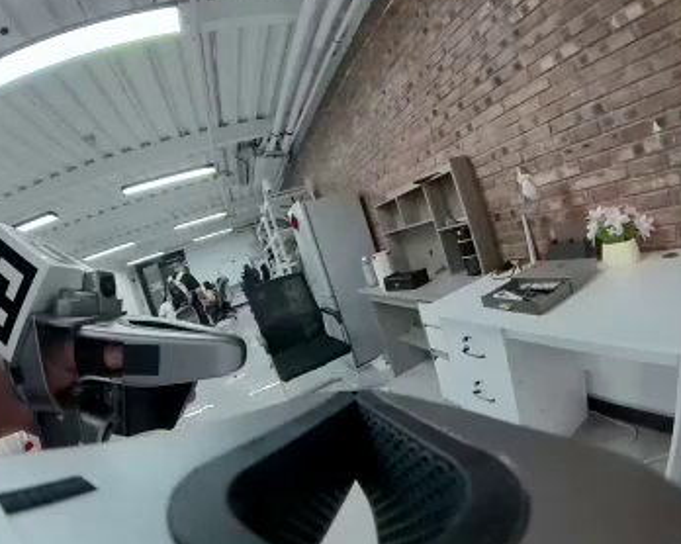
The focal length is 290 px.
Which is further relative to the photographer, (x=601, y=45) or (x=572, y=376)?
(x=572, y=376)

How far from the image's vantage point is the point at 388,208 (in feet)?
6.923

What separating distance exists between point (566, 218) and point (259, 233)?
12.463 feet

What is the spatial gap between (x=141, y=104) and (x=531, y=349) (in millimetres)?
3482

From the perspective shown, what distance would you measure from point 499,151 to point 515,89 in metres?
0.293

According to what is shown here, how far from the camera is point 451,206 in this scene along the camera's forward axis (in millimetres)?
1603

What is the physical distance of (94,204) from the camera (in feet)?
11.882

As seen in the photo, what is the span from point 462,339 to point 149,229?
4643 millimetres

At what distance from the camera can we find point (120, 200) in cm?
385.9

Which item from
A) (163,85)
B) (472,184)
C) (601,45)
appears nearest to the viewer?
(601,45)

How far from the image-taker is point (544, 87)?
2.846 ft

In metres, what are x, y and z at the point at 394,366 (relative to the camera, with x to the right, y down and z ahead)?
(0.402, 0.723, 2.180)

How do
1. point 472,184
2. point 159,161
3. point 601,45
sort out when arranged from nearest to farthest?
point 601,45 → point 472,184 → point 159,161

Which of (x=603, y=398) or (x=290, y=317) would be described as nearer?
(x=603, y=398)

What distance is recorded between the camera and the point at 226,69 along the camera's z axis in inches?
90.54

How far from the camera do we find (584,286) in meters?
0.737

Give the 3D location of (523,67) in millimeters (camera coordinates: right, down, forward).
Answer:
(733, -818, 908)

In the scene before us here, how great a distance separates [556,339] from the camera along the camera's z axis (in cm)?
59.9

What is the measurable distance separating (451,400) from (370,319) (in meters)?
1.126

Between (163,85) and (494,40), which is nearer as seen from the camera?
(494,40)

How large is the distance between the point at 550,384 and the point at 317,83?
2.763 metres

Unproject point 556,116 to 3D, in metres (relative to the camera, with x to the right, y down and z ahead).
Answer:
(0.826, -0.587, 0.879)

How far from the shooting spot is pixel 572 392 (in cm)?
99.9
